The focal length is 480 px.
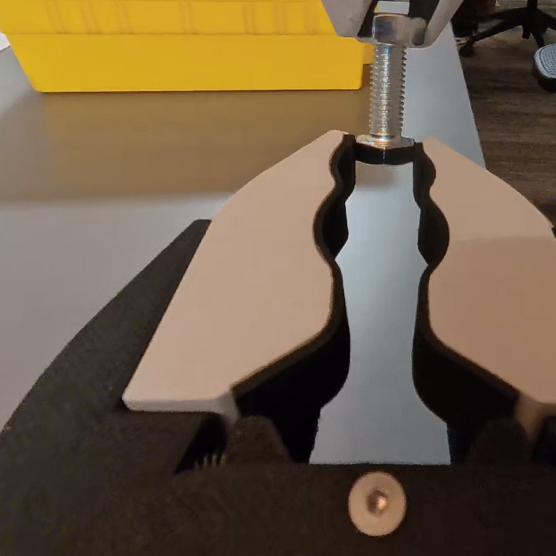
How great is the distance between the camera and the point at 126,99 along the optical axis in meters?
0.41

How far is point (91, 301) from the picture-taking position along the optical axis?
26.0cm

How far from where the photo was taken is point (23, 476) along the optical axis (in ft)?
0.23

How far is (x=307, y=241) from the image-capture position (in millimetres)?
91

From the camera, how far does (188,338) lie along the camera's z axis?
80mm

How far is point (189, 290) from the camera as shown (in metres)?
0.09

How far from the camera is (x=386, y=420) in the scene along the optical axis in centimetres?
19.6
